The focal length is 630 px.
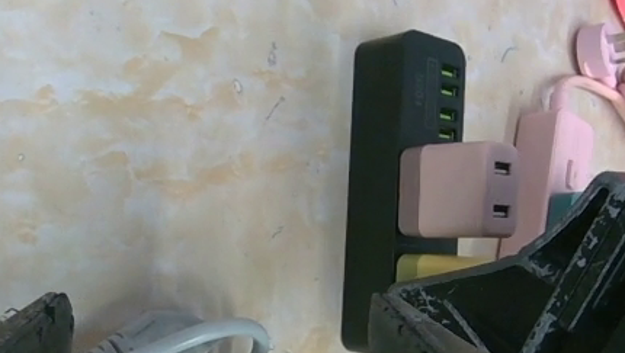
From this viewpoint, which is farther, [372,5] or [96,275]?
[372,5]

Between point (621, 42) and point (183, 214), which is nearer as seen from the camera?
point (183, 214)

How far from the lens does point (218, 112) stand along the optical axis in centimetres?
27.3

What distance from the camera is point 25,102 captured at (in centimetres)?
21.7

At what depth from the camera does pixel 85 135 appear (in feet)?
0.762

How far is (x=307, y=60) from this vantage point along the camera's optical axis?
30.8 cm

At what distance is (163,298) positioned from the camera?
0.251 meters

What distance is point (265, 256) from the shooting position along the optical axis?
28.7cm

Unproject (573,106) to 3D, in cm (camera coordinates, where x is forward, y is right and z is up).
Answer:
(47.0, 17.8, 4.7)

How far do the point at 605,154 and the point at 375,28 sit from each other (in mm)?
249

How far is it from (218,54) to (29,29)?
3.23 inches

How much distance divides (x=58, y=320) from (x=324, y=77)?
0.212 meters

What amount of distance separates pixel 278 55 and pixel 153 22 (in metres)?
0.065

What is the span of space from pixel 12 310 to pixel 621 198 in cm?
20.1

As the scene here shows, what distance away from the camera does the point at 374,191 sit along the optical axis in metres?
0.307

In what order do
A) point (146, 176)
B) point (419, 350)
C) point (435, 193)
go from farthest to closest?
point (435, 193) → point (146, 176) → point (419, 350)

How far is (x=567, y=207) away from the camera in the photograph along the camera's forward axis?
15.06 inches

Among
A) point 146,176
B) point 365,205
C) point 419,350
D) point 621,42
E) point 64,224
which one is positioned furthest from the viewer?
point 621,42

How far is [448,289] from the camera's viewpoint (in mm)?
257

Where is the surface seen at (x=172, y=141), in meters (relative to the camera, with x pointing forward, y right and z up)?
(0.258, -0.059, 0.014)

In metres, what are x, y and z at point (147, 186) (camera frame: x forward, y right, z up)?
(0.249, -0.067, -0.004)

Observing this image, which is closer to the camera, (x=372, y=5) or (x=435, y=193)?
(x=435, y=193)

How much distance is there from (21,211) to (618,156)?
1.470 ft
